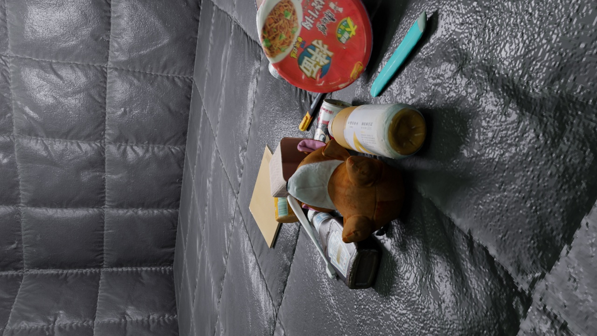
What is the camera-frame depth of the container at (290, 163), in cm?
81.9
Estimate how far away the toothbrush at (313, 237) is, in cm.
77.3
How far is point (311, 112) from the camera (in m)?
0.839
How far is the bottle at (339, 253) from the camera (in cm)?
68.9
